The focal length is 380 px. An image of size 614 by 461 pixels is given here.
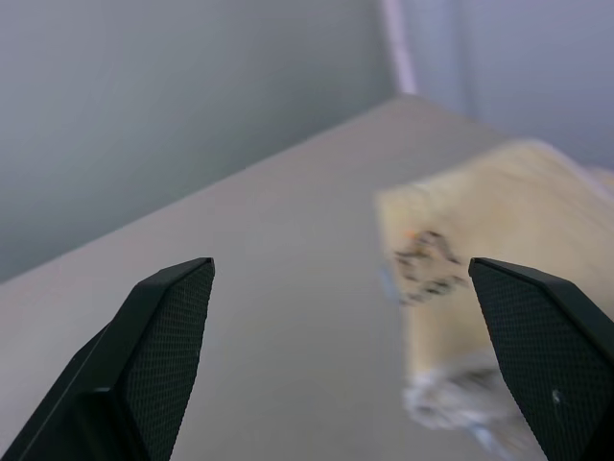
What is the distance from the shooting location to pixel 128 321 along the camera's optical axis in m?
0.07

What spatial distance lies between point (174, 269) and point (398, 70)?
2.636ft

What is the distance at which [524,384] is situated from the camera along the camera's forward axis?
78 millimetres

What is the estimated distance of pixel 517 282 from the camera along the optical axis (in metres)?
0.08

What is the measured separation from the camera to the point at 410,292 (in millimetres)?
237

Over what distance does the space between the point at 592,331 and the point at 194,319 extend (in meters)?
0.08

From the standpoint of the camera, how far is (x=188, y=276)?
0.283 feet

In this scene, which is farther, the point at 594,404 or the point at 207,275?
the point at 207,275

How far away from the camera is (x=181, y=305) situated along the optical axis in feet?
0.26

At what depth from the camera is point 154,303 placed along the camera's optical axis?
70 mm

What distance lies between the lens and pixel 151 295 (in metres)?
0.07

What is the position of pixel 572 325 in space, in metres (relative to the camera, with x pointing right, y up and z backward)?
(0.047, -0.016, -0.065)

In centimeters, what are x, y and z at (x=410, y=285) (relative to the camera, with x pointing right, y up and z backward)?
(6.9, -3.5, -24.1)

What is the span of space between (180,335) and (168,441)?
19 millimetres

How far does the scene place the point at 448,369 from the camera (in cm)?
19.4

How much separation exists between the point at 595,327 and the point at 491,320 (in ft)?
0.10

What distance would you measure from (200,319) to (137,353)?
0.03 meters

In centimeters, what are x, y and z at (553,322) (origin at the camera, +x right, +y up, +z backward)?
(4.7, -1.7, -7.0)

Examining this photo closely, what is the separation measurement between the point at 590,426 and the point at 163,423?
0.07 metres
